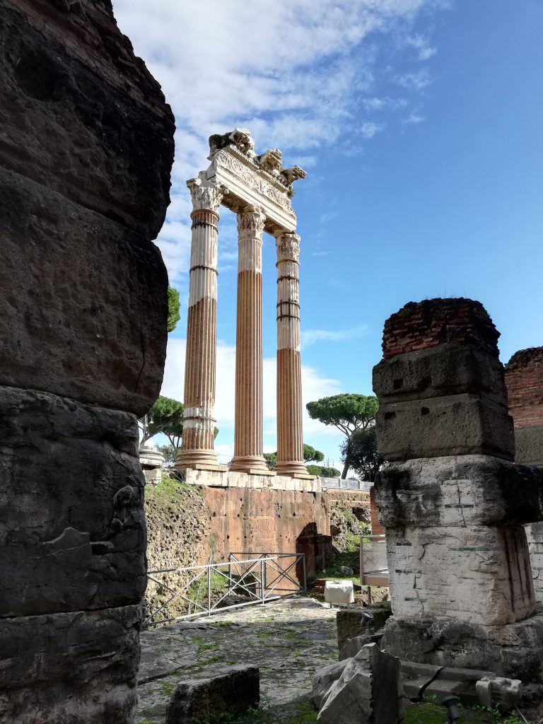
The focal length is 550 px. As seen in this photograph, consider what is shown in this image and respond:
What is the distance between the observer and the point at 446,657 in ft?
12.5

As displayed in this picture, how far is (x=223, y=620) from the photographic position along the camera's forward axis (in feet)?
27.8

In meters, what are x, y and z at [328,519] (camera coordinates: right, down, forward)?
(1.71, 4.72, 16.62)

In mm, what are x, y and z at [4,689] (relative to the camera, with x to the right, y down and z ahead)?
(-563, 690, 1169)

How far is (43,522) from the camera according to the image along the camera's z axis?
1.30 metres

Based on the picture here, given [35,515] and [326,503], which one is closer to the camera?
[35,515]

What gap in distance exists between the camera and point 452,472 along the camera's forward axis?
4078 mm

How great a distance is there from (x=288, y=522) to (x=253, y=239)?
8432mm

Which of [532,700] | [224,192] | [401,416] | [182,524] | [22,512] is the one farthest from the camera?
[224,192]

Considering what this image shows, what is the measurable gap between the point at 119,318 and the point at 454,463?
3192 millimetres

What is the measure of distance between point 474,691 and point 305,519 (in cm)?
1218

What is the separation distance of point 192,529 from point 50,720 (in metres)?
10.8

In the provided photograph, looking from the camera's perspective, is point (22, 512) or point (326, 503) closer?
point (22, 512)

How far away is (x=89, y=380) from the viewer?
150 cm

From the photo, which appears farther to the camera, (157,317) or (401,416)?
(401,416)

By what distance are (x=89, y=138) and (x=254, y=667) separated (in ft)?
12.7

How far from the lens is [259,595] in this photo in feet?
37.0

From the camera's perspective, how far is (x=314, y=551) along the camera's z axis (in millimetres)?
15203

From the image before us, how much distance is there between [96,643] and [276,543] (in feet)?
43.9

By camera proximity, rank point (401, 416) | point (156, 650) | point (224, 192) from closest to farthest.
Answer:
point (401, 416)
point (156, 650)
point (224, 192)

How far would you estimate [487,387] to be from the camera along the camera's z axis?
4.37m

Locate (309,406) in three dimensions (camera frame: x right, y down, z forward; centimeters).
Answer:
(339, 396, 4962)

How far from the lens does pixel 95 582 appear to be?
4.50ft
